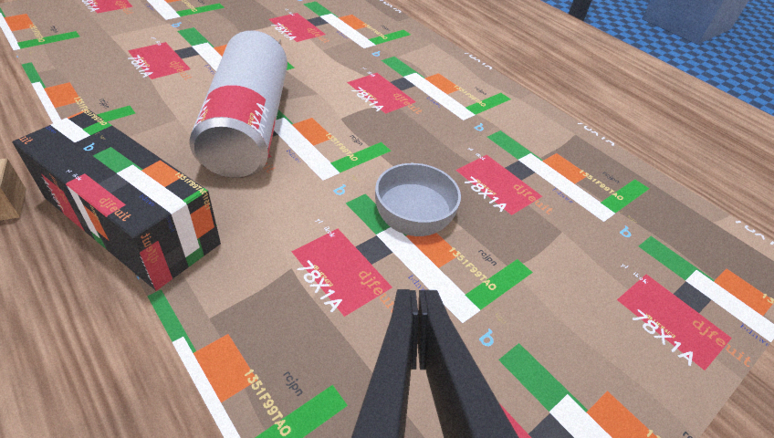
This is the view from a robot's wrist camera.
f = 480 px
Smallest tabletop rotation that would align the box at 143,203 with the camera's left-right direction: 36°
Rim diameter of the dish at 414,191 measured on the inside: 6 centimetres
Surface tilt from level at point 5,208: 90°
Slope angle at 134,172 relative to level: 0°
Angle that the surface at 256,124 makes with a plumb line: 43°
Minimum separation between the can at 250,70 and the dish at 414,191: 8 centimetres
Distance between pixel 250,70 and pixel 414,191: 15 centimetres
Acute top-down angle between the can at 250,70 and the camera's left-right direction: 88°
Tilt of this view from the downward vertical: 44°
